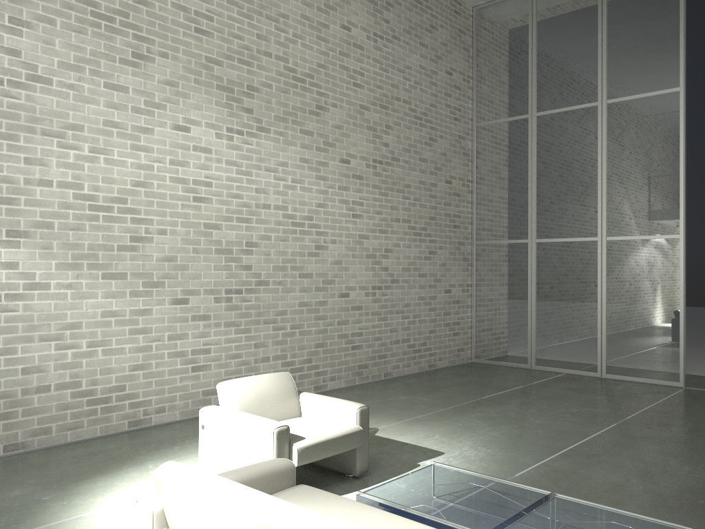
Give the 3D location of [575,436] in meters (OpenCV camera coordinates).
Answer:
(2.07, 1.60, 5.67)

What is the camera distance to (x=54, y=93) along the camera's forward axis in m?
5.25

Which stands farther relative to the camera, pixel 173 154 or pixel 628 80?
pixel 628 80

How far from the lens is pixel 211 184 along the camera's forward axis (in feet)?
21.1

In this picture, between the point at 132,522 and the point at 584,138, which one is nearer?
the point at 132,522

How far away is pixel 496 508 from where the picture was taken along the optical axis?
10.7ft

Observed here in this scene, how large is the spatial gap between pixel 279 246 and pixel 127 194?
1.93 m

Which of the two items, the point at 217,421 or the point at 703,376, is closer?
the point at 217,421

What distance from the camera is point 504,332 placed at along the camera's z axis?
9.87 m

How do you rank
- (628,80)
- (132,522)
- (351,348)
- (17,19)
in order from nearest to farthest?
(132,522), (17,19), (351,348), (628,80)

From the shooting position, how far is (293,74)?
24.0ft

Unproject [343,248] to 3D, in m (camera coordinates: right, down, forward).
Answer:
(-0.11, -0.21, 7.96)

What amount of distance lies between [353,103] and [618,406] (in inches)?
195

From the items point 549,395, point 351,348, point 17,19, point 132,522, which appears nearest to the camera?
point 132,522

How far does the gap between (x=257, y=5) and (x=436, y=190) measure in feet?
13.0

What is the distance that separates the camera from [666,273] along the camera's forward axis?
827 centimetres

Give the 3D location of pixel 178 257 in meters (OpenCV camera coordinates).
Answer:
(-1.75, -0.07, 6.15)

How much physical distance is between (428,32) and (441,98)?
1019mm

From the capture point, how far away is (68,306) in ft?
17.5

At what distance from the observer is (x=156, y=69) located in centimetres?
597

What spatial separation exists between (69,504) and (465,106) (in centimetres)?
835

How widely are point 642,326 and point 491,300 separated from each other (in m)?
2.35

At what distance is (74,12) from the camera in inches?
212
